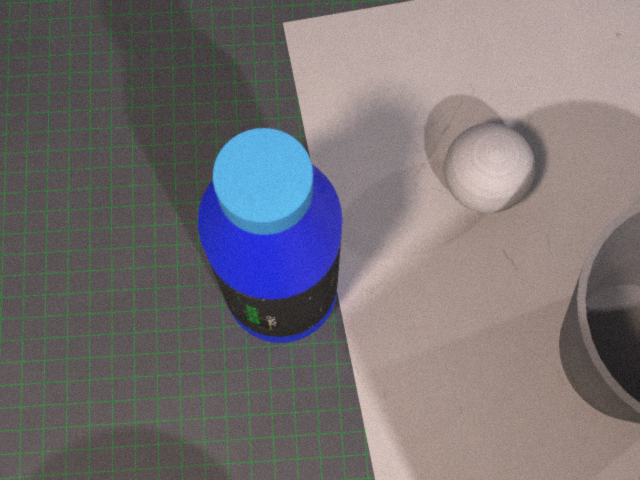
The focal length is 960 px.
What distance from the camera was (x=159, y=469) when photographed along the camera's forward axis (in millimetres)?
409

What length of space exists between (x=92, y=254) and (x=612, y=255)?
0.740 ft

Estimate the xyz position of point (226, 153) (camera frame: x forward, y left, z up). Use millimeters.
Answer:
(291, 28, 26)

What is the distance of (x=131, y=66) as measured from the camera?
462 millimetres

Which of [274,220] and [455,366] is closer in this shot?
[274,220]

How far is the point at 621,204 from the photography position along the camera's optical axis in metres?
0.442

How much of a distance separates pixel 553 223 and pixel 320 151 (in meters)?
0.112

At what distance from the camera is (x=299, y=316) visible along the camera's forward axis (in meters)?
0.377

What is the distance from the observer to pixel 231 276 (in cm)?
32.5

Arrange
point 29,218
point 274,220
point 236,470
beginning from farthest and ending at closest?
point 29,218
point 236,470
point 274,220

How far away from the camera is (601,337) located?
0.420 m

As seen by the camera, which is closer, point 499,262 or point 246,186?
point 246,186

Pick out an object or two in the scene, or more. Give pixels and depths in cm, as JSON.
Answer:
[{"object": "ball", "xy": [489, 168], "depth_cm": 40.6}]

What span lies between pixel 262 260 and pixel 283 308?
47mm

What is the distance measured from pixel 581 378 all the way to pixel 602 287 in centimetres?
5.7

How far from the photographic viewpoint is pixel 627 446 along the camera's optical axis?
0.411m

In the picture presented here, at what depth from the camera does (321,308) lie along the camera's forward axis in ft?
1.279

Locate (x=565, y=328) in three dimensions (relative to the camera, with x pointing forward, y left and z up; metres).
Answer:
(0.391, -0.100, -0.036)
